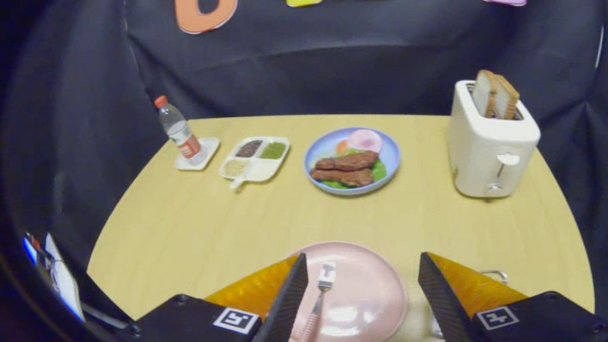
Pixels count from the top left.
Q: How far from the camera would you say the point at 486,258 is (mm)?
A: 277
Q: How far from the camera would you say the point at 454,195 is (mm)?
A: 393
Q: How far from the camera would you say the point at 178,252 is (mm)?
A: 430
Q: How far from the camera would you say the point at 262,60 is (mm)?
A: 711
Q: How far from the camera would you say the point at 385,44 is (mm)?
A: 576
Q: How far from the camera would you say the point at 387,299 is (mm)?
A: 282
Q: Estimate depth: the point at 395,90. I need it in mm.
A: 670
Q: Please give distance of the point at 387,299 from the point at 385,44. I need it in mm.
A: 695
